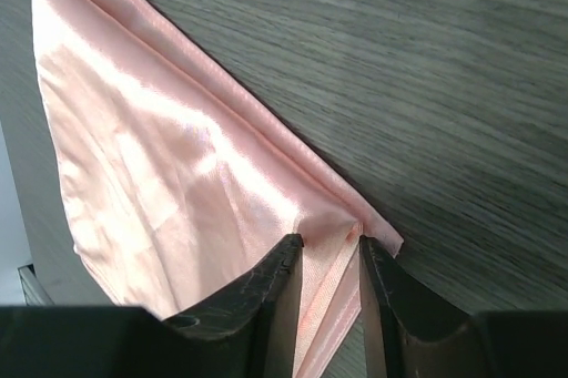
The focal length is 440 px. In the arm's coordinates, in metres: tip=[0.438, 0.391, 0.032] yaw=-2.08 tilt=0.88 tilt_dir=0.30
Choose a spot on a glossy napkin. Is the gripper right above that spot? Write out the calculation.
Glossy napkin: pixel (185, 180)
Spot straight below the gripper: (345, 238)
Offset right in the image ≈ -0.097 m
Offset up in the image ≈ 0.004 m
Image right, in the arm's axes = (cos(yaw), sin(yaw)) = (cos(-2.08), sin(-2.08)) = (-0.487, -0.873)
Image up, in the arm's axes = (-sin(yaw), cos(yaw)) = (0.873, -0.487)
Move = offset right * image right + offset up * image up = -0.097 * (-0.487, -0.873) + 0.004 * (0.873, -0.487) = (0.051, 0.083) m
New position = tip + move = (0.438, 0.391) + (0.051, 0.083) = (0.489, 0.474) m
Length of the move = sqrt(0.051^2 + 0.083^2) = 0.097 m
Lined up (within 0.02 m)? 0.097 >= 0.02, so no
